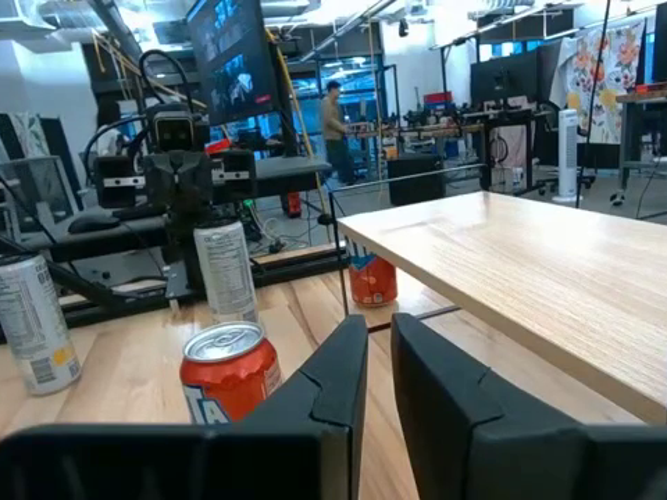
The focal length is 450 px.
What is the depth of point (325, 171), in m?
1.19
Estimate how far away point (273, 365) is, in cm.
30.5
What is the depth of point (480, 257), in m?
0.33
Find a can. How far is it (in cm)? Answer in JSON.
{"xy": [17, 272], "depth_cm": 46.4}
